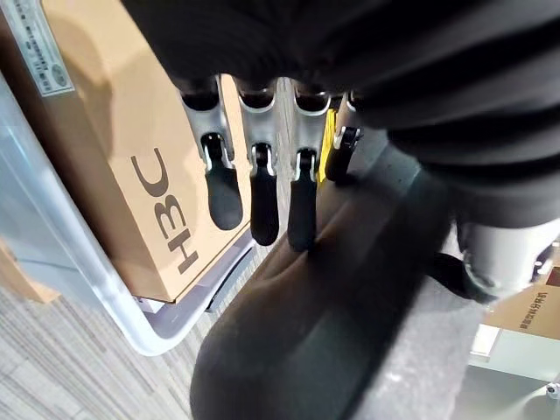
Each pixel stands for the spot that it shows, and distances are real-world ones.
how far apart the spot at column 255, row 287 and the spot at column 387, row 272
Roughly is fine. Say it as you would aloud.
two inches
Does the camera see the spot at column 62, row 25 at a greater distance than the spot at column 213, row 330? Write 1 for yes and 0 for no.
1
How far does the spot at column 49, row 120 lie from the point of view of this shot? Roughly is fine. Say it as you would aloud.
ten inches
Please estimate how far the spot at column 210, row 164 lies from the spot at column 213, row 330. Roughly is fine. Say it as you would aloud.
three inches
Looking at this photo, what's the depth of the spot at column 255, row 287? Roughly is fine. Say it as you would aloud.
five inches
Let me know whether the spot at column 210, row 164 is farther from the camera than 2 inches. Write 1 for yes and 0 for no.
1
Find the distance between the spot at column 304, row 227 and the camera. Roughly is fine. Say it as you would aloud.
four inches
